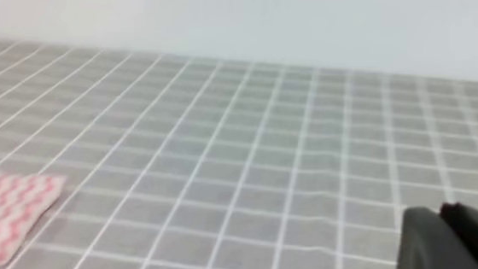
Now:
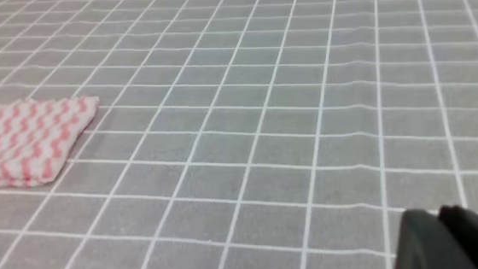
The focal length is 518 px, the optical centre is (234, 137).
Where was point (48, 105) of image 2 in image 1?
[14, 180]
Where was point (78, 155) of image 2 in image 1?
[35, 239]
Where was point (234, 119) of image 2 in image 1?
[199, 217]
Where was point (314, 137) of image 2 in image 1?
[275, 246]
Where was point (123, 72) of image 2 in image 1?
[95, 151]
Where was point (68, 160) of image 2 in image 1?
[24, 244]
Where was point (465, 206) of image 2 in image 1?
out of view
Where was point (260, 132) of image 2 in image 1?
[223, 235]
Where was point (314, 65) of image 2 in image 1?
[283, 169]
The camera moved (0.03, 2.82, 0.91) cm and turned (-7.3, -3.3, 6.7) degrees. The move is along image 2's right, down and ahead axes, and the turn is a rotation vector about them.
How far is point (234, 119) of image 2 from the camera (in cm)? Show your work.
Match in image 1: (199, 217)
Lens distortion: small
Corrected for the turn = (199, 217) rotated by (7.3, 3.3, -6.7) degrees = (235, 152)
Disparity in y = 152 - 119 = 33 px
Pixels from centre = 152 - 137 = 15 px
Depth = (focal length · move down - pixels from centre · move ahead) / disparity = (518 · 2.82 - 15 · 0.91) / 33 = (1460.76 - 13.65) / 33 = 1447.11 / 33 = 43.9 cm
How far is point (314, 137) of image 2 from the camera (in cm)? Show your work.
Match in image 1: (275, 246)
Lens distortion: small
Corrected for the turn = (275, 246) rotated by (7.3, 3.3, -6.7) degrees = (313, 172)
Disparity in y = 172 - 137 = 35 px
Pixels from centre = 172 - 137 = 35 px
Depth = (focal length · move down - pixels from centre · move ahead) / disparity = (518 · 2.82 - 35 · 0.91) / 35 = (1460.76 - 31.85) / 35 = 1428.91 / 35 = 40.8 cm
